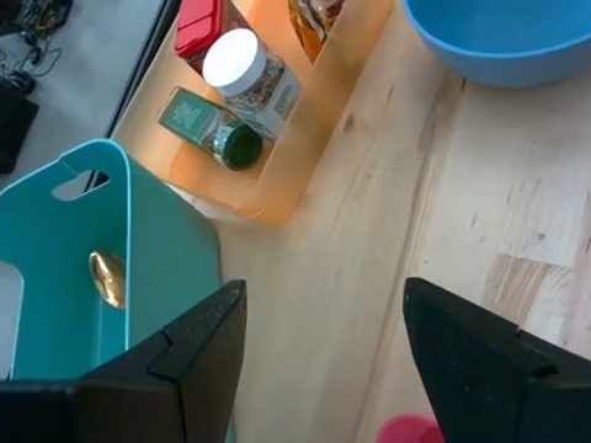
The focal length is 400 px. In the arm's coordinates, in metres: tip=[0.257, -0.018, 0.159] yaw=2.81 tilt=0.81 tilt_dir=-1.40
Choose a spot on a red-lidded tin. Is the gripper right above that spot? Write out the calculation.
Red-lidded tin: at (202, 32)
Going straight down, the gripper lands at: (428, 334)
Error right in the picture ≈ -0.140 m
Error up in the picture ≈ 0.244 m
Picture right, in the arm's axes = (cos(yaw), sin(yaw)) = (cos(2.81), sin(2.81)) = (-0.946, 0.326)
Picture up, in the arm's axes = (-sin(yaw), cos(yaw)) = (-0.326, -0.946)
Move = error right * picture right + error up * picture up = -0.140 * (-0.946, 0.326) + 0.244 * (-0.326, -0.946) = (0.053, -0.276) m
Goal = tip + move = (0.257, -0.018) + (0.053, -0.276) = (0.310, -0.294) m
Distance to move = sqrt(0.053^2 + (-0.276)^2) = 0.281 m
Lined up (within 0.02 m)? 0.281 >= 0.02, so no
